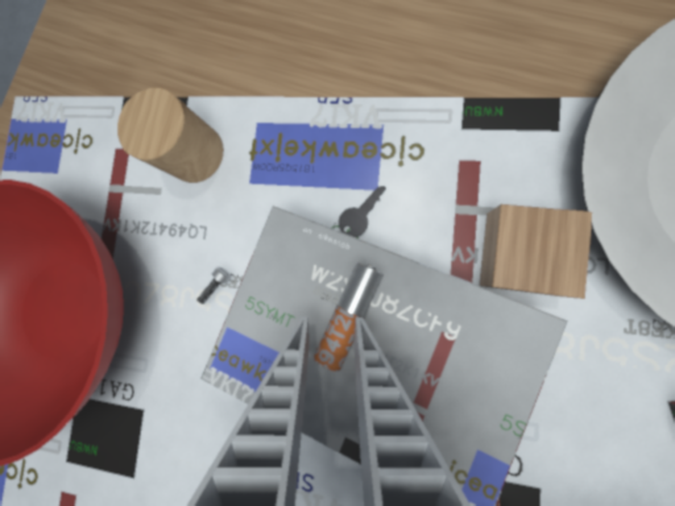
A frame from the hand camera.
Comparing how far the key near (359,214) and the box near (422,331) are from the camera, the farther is the key.
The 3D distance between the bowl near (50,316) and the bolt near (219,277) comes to 5.3 inches.
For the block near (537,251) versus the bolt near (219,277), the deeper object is the bolt.
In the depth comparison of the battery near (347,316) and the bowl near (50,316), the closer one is the battery.
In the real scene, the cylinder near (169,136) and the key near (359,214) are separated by 4.5 inches, point to point.
